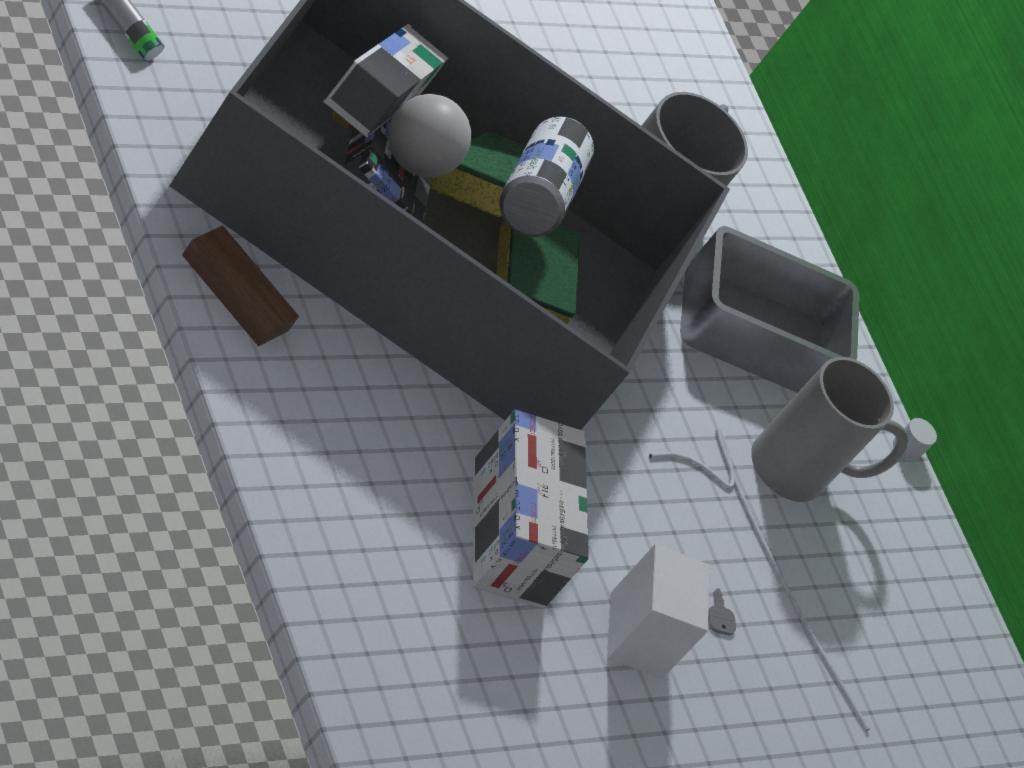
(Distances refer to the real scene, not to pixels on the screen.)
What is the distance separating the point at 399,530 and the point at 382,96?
34.3 centimetres

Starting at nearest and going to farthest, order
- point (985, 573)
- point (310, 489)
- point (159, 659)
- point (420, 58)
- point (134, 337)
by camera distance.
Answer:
point (310, 489)
point (420, 58)
point (985, 573)
point (159, 659)
point (134, 337)

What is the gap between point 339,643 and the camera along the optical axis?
8.359ft

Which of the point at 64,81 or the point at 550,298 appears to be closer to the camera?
the point at 550,298

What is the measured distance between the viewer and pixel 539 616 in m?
2.658

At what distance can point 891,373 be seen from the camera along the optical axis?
324.9 centimetres

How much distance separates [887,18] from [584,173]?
555 millimetres

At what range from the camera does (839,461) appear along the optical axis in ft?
9.285

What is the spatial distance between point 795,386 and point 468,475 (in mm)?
370

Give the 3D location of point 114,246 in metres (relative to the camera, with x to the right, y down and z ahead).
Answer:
(-0.440, -0.152, 3.805)

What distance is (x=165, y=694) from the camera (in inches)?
136.99

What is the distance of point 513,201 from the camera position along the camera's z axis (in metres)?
2.729

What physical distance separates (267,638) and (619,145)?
0.578m

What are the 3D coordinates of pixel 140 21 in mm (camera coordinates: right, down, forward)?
(-303, -296, 2803)

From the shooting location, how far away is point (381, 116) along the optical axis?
8.862ft

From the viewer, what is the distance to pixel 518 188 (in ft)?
8.932

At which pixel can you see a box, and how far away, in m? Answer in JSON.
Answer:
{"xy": [385, 79], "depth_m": 2.708}
